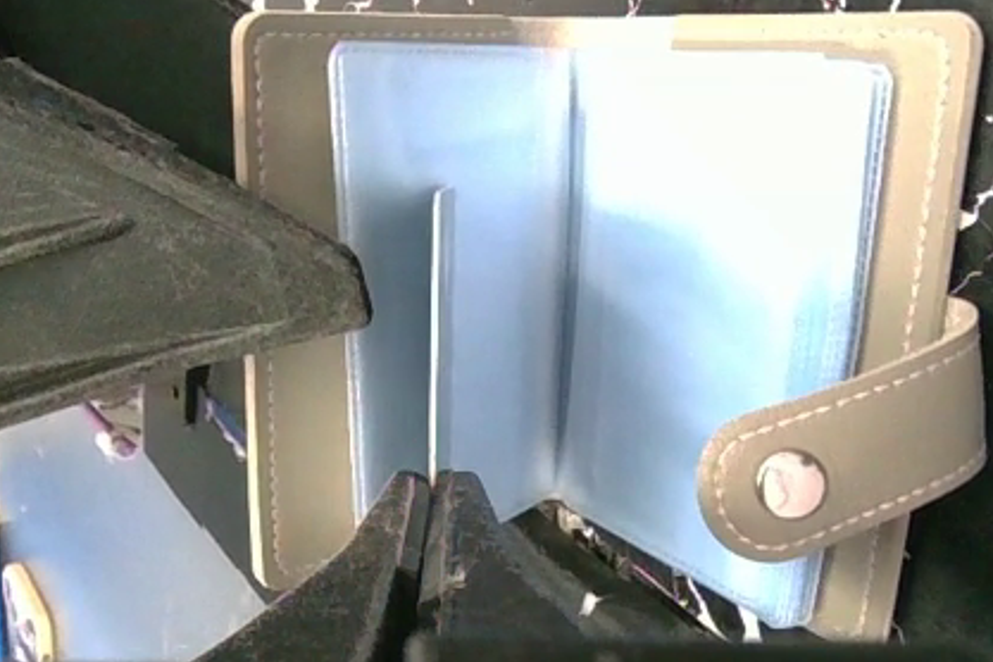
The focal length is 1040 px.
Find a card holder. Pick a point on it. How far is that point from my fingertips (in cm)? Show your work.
Where the fingertips would meet: at (430, 495), depth ≈ 14.9 cm
Card holder: at (641, 279), depth ≈ 19.6 cm
Ahead = object depth − fingertip depth = 19.6 − 14.9 = 4.7 cm
Right of the fingertips ≈ 3.7 cm
Down from the fingertips ≈ -3.5 cm
Straight-line distance = √(ahead² + right² + down²) = √(4.7² + 3.7² + (-3.5)²) = 6.9 cm
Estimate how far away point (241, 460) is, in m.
0.384
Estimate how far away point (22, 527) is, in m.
0.709
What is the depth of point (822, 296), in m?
0.168
